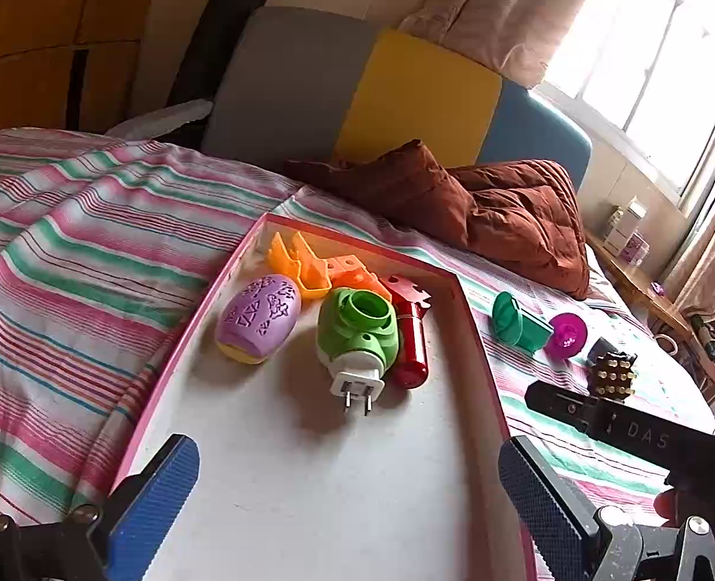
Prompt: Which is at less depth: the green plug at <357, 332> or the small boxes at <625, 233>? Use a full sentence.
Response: When the green plug at <357, 332> and the small boxes at <625, 233> are compared by distance to the camera, the closer is the green plug.

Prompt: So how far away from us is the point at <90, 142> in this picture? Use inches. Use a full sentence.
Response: From the lens, the point at <90, 142> is about 16.9 in away.

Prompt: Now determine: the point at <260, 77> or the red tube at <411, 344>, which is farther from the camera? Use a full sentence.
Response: Given the point at <260, 77> and the red tube at <411, 344>, the farther one from the lens is the point at <260, 77>.

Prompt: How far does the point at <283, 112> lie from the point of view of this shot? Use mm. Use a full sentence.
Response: The camera sees the point at <283, 112> at a depth of 906 mm.

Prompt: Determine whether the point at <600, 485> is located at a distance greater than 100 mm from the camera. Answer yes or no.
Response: Yes

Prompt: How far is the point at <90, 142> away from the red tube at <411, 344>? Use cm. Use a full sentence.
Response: A string stretched from the point at <90, 142> to the red tube at <411, 344> would measure 57.9 cm.

